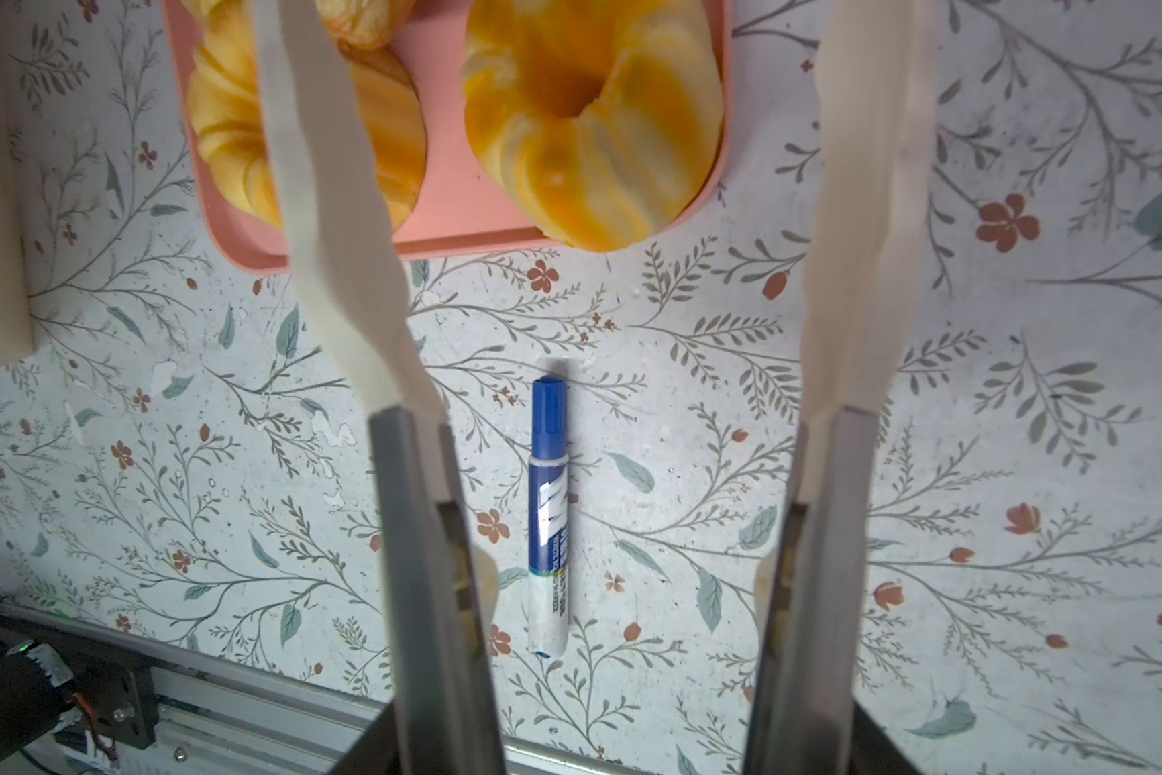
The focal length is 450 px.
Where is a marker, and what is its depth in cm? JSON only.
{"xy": [553, 514], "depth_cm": 20.6}
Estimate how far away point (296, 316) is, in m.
0.25
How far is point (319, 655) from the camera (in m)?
0.29
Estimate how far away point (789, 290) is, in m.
0.18
